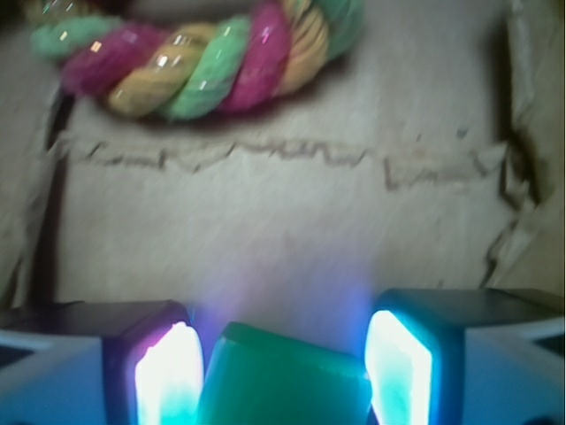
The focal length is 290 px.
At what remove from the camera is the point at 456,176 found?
2.50 inches

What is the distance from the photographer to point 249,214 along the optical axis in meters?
0.066

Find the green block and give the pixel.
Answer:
(283, 382)

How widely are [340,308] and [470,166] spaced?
4.4 centimetres

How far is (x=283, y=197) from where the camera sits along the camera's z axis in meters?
0.065

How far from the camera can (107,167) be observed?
0.067 meters

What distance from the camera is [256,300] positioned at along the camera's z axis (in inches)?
2.53

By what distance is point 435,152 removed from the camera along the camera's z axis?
6.4cm

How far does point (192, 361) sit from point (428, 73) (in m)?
0.084

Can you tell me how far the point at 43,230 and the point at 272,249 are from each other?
0.055 m

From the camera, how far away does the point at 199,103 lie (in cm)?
5.7

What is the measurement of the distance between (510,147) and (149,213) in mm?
84

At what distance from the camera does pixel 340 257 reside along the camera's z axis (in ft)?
0.210

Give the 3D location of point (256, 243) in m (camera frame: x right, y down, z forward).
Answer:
(-0.003, 0.006, 0.065)

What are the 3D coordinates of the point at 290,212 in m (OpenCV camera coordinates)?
(0.005, -0.001, 0.065)
